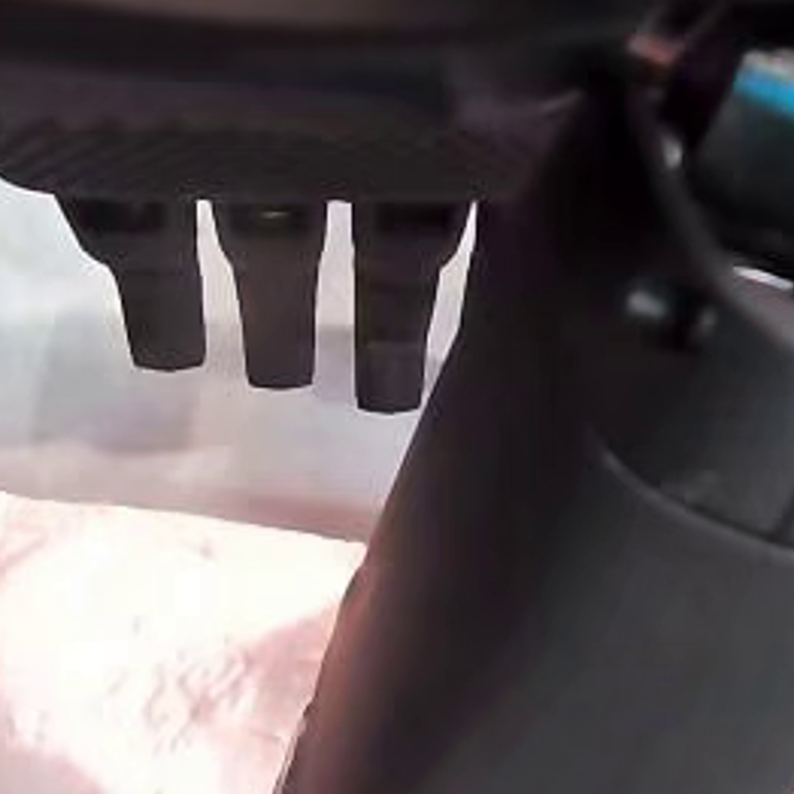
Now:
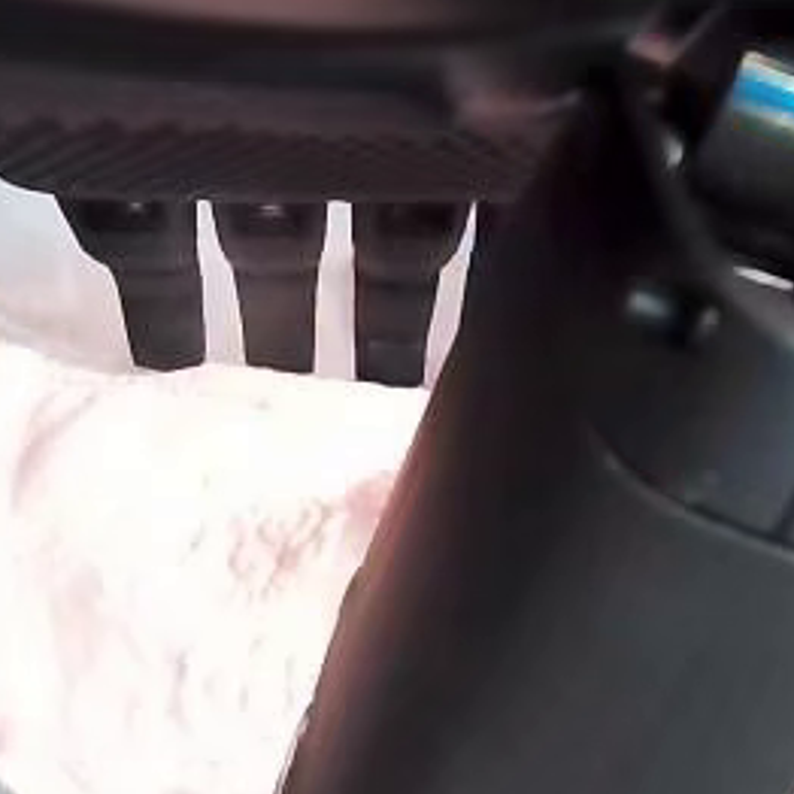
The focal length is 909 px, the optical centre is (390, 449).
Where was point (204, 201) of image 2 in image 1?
on the gripper
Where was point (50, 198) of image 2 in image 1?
on the gripper
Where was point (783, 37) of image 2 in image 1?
on the gripper
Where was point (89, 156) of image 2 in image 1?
on the gripper
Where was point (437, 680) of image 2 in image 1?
on the gripper
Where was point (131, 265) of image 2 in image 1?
on the gripper
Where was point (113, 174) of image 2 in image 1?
on the gripper
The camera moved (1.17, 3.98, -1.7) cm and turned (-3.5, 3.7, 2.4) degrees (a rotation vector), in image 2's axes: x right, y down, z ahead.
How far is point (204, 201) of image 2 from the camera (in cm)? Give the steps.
Same point in image 1: it moves with the camera, so can't triangulate
Depth ~ 5.4 cm
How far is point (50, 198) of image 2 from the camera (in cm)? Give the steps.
Same point in image 1: it moves with the camera, so can't triangulate
Depth ~ 4.8 cm
